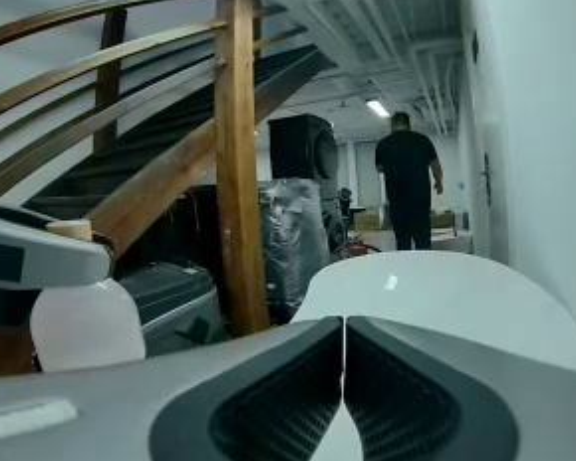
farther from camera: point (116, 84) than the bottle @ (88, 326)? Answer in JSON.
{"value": true}

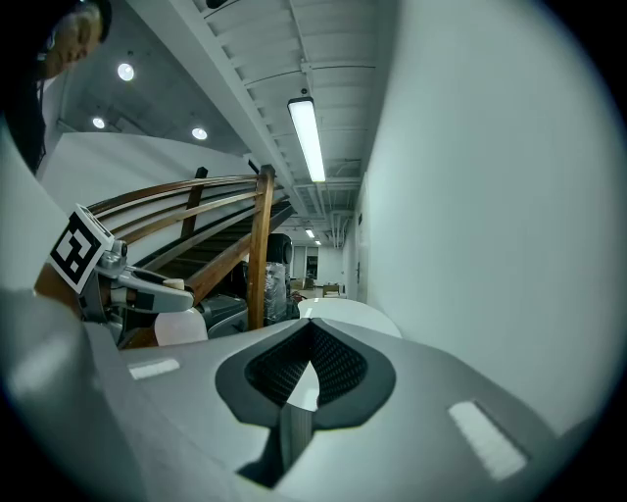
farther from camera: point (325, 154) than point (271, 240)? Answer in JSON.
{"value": false}

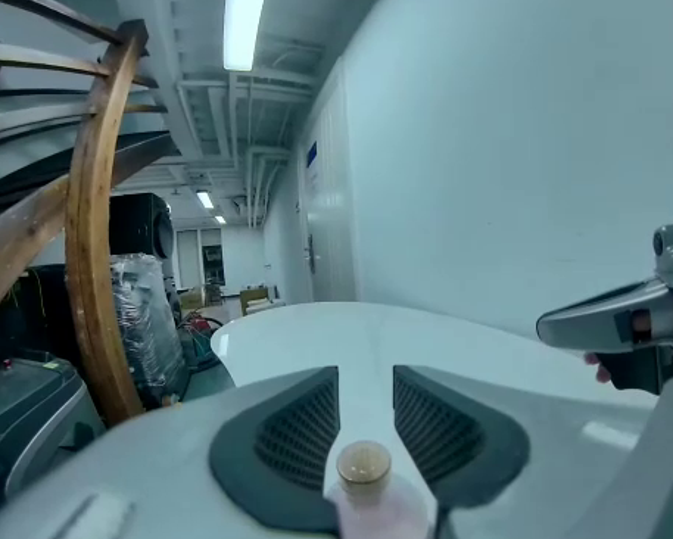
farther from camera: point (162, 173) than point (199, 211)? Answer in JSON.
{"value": false}

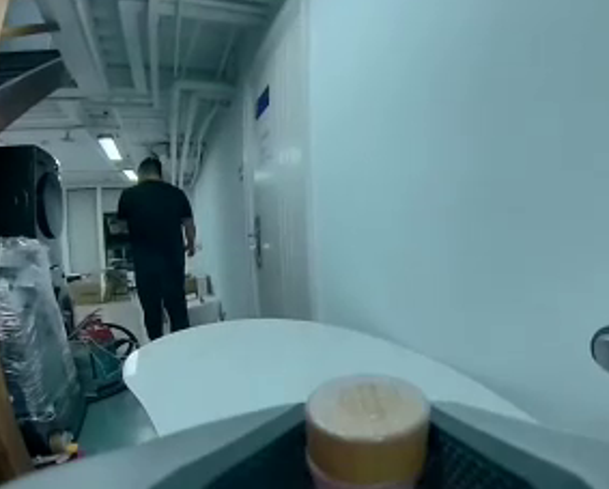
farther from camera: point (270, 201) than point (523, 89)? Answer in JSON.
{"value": true}

